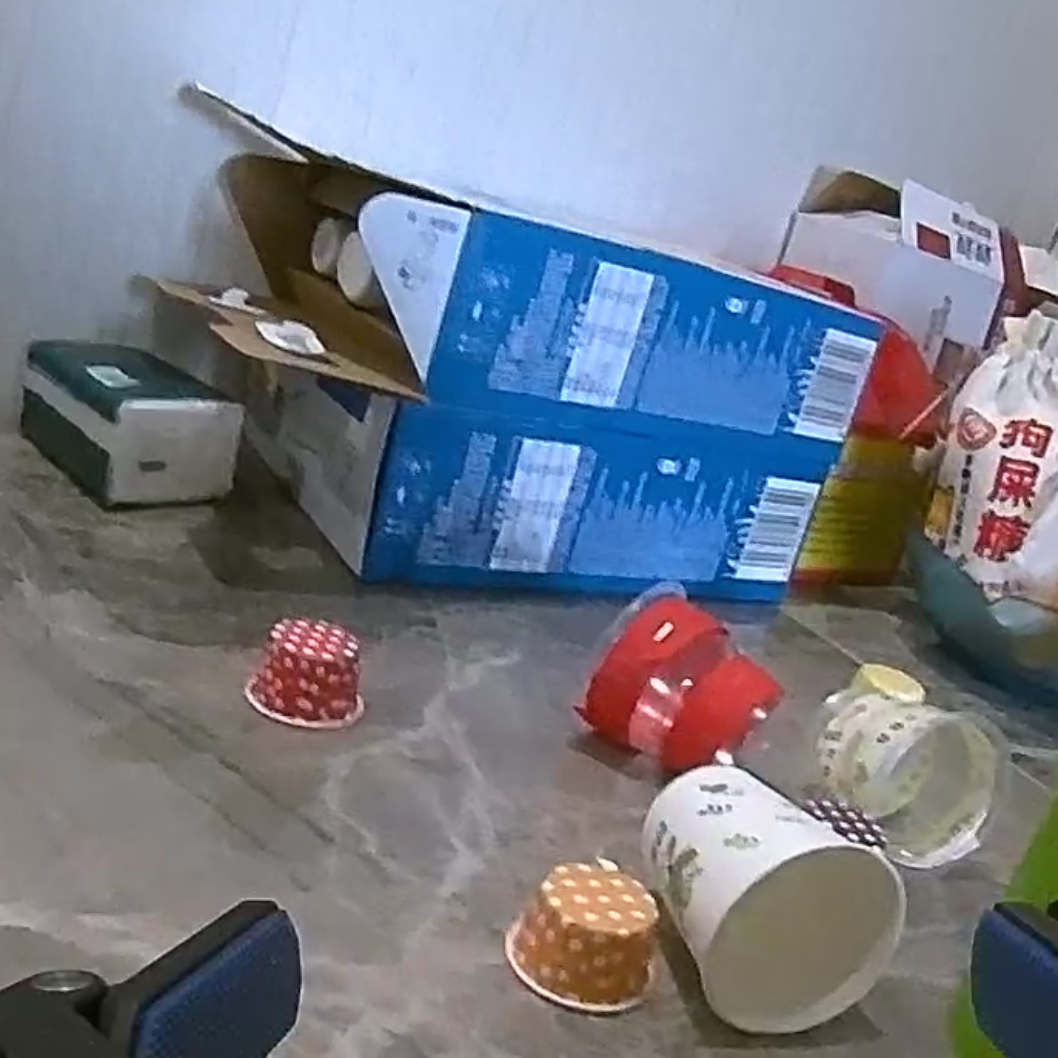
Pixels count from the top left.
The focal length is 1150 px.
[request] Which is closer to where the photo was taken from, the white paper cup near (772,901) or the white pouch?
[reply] The white paper cup.
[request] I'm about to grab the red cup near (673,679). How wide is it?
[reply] 7.0 centimeters.
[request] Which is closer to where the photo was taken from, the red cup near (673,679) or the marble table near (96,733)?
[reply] The marble table.
